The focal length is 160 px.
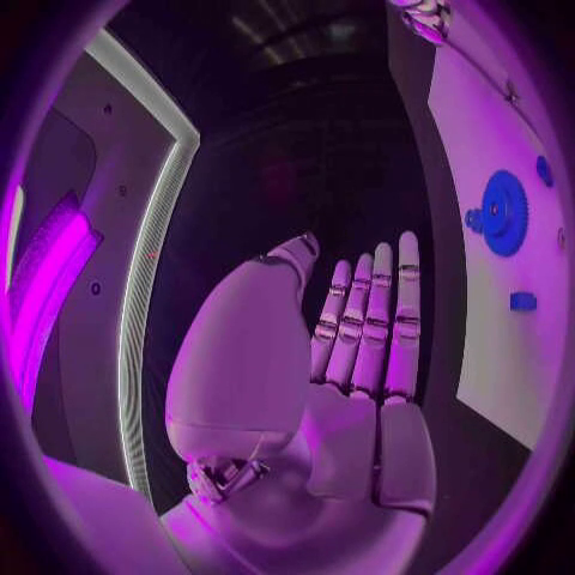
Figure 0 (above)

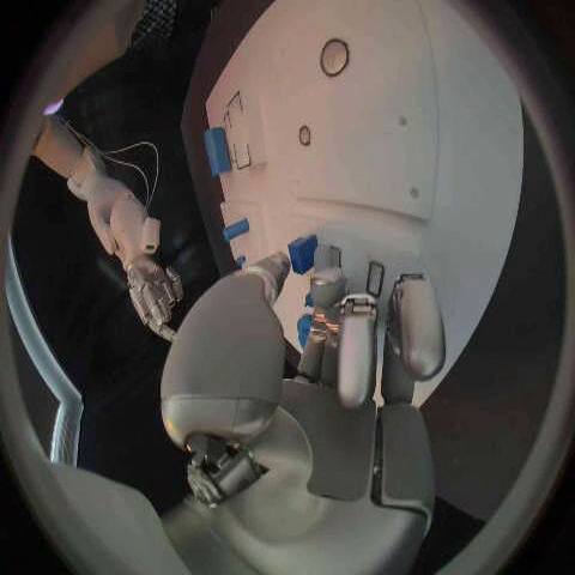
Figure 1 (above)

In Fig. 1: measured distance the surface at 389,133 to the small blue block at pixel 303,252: 90 mm
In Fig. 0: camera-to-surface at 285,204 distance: 706 mm
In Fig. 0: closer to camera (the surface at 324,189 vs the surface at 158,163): The surface at 324,189
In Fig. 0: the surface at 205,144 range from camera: 1223 mm
